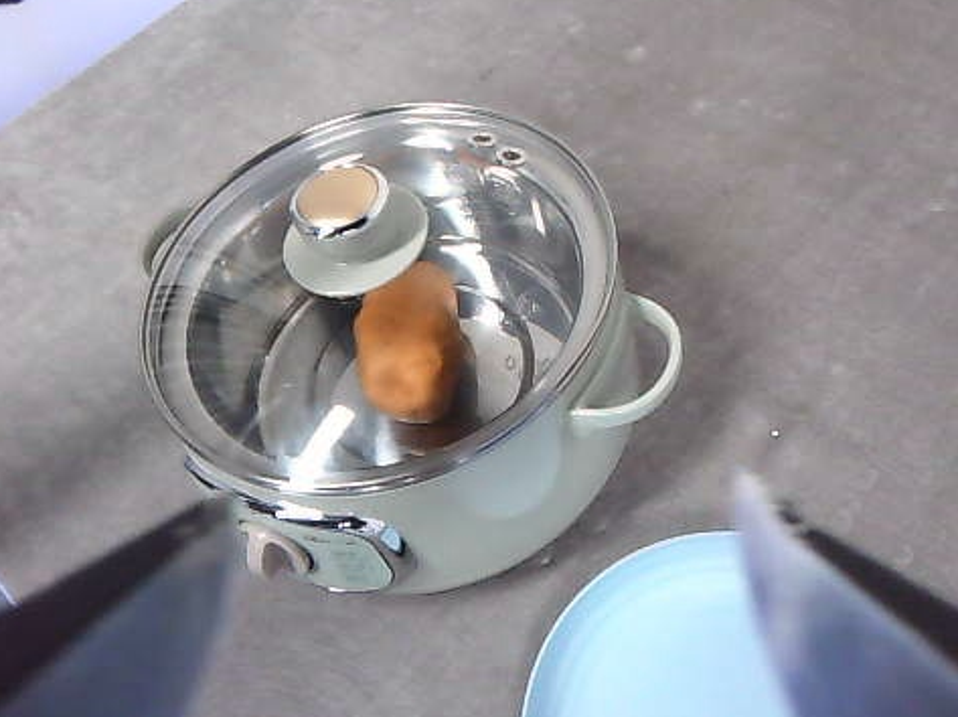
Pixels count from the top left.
the potato along-axis offset from the fingertips: 12.5 inches
gripper lateral delta to the steamer: left: 0.9 inches
estimated depth of the steamer: 15.4 inches
side offset from the gripper to the potato: left: 1.6 inches
